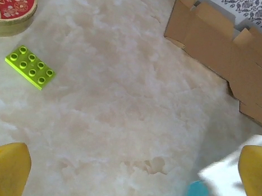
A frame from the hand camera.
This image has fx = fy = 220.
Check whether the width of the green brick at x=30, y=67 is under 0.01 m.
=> no
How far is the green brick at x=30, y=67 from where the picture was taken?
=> Maybe 0.304 m.
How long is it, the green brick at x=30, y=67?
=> around 0.063 m
